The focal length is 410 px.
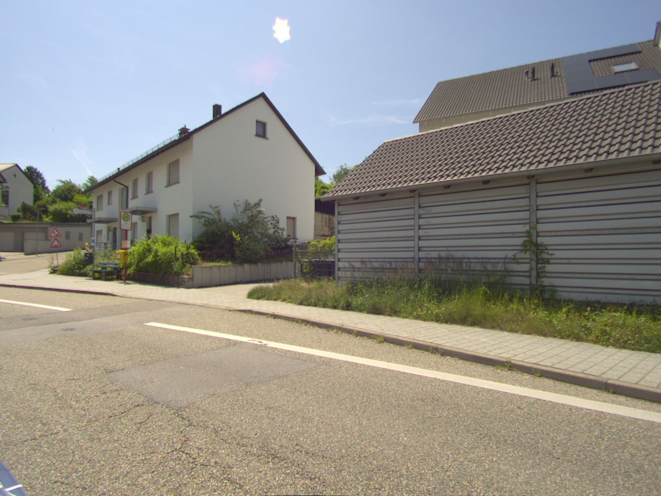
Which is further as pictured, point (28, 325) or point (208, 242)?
point (208, 242)

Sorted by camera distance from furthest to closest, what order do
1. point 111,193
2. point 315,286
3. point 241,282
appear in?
point 111,193
point 241,282
point 315,286

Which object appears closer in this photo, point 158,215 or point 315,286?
point 315,286

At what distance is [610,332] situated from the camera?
6231 mm

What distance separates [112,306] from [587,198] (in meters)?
11.1

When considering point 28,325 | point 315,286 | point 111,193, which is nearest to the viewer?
point 28,325

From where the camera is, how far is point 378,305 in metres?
8.86

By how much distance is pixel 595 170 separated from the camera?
754cm

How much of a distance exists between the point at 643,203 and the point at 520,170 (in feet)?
6.28

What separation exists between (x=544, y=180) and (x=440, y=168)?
7.36 feet

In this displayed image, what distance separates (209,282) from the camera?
50.7 ft

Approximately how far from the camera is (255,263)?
18.4m

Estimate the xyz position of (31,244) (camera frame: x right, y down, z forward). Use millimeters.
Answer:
(-30306, -315, 40130)

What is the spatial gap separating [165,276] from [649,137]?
47.6 feet

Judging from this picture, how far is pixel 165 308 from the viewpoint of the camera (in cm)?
1031

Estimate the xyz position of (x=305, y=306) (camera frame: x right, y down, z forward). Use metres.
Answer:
(-0.62, 1.40, 10.20)

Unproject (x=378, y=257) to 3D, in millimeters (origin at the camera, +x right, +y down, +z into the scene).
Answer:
(1193, 241, 10473)

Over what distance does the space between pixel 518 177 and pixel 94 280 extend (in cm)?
1779

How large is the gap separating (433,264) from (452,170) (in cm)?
204

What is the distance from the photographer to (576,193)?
7672mm

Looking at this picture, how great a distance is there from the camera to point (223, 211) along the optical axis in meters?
20.6

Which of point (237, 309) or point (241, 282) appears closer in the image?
point (237, 309)

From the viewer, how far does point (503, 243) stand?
8457 mm
